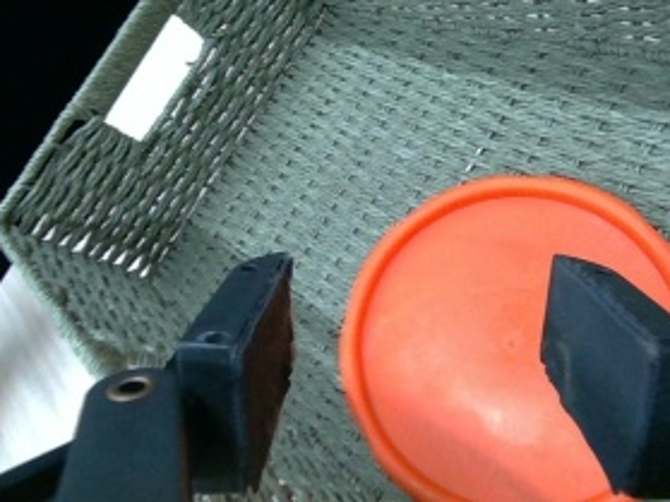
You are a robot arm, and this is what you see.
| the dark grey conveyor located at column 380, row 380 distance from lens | dark grey conveyor not found |
| the plate located at column 507, row 349 distance from viewpoint | 21.9 centimetres |
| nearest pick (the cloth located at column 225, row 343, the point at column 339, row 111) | no cloth in this image |
